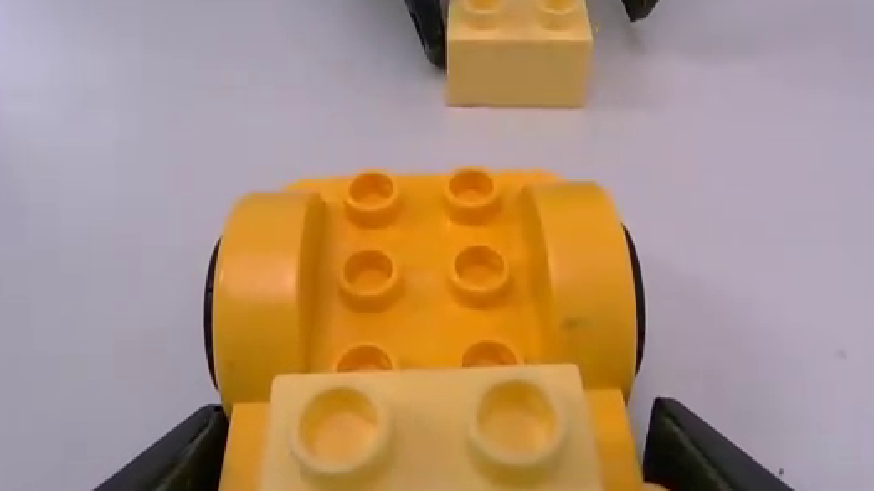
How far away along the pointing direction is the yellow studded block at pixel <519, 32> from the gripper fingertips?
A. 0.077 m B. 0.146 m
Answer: A. 0.077 m
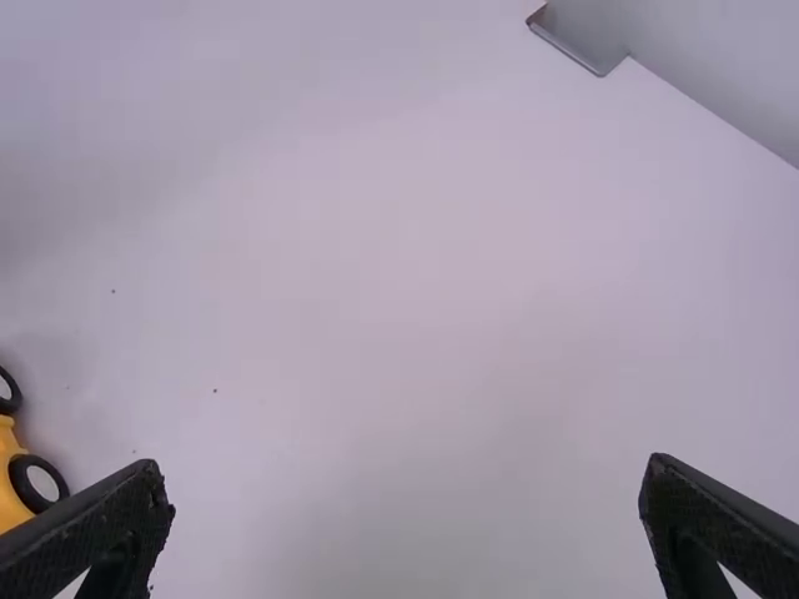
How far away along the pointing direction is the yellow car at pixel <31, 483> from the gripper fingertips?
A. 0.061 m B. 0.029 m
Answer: A. 0.061 m
